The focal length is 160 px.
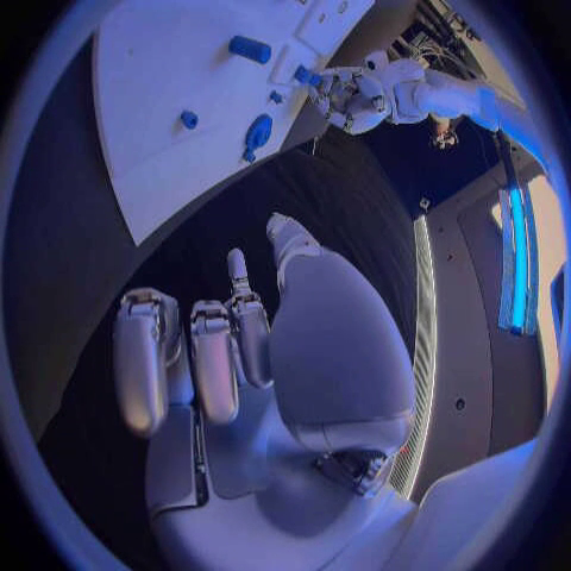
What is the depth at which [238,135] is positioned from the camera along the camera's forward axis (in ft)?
0.706

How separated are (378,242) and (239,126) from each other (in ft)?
5.314

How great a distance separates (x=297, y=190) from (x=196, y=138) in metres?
1.024

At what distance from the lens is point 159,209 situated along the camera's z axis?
0.587 ft

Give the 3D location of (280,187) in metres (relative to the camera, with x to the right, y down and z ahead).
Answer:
(-0.004, -0.521, 0.999)

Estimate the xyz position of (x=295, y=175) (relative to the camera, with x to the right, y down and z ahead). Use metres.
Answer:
(0.111, -0.659, 1.101)

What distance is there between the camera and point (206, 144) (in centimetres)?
17.3

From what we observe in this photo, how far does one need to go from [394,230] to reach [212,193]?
214.5cm

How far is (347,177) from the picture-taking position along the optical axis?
1449mm

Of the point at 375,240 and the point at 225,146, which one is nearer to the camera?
the point at 225,146

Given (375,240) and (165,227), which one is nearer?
(165,227)

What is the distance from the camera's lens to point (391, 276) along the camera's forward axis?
4.638ft

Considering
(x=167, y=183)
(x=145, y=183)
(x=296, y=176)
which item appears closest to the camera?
(x=145, y=183)

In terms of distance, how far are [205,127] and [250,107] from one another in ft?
0.272

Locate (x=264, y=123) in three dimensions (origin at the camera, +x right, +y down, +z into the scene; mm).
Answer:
(-28, -228, 228)

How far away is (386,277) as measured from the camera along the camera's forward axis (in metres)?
1.352

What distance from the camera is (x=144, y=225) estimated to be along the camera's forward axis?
16.6 centimetres

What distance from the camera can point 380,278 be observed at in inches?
51.02

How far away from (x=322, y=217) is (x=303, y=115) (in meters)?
0.818

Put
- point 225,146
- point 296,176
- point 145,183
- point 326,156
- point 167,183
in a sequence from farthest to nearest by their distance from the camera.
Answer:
point 326,156 → point 296,176 → point 225,146 → point 167,183 → point 145,183

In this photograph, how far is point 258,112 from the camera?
20.7 cm

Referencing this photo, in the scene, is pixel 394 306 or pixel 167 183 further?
pixel 394 306

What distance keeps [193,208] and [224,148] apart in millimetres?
106
